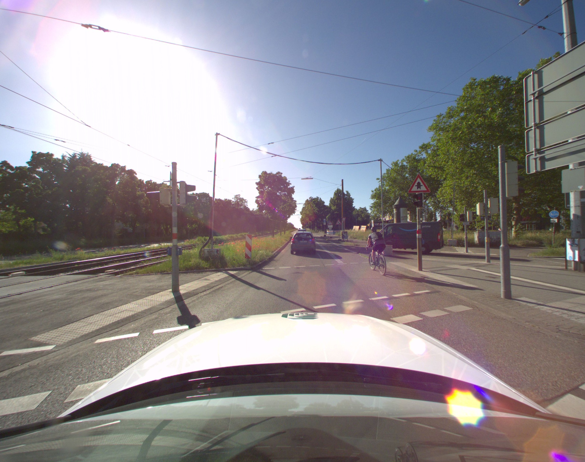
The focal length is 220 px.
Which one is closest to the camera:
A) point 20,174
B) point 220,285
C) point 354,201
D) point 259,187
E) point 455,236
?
point 220,285

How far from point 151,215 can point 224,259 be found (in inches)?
1788

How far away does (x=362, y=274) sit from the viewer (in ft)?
26.1

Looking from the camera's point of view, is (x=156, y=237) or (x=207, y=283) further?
(x=156, y=237)

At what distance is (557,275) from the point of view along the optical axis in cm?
757

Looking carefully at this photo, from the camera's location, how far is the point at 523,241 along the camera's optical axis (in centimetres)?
2016

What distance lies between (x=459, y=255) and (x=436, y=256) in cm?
196

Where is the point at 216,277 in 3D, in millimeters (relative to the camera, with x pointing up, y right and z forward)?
(-1564, -2656, 7248)

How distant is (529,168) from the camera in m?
6.94

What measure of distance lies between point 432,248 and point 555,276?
7.20 meters

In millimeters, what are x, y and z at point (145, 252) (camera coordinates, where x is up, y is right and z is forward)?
(-1728, -11700, 17005)

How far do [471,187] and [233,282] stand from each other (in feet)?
81.1

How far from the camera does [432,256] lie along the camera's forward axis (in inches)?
528

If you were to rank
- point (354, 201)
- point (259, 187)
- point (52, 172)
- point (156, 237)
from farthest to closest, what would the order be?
point (354, 201), point (156, 237), point (52, 172), point (259, 187)

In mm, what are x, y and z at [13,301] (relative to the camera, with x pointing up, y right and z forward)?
(-1526, -6051, 4676)

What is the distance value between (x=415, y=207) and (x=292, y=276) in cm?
4152

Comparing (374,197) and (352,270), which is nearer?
(352,270)

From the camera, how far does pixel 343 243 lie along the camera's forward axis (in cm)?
2521

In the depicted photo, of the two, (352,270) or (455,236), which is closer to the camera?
(352,270)

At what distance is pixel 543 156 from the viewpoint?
259 inches

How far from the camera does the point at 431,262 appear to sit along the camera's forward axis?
428 inches

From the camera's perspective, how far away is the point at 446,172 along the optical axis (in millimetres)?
24259

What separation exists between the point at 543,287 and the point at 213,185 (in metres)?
12.0
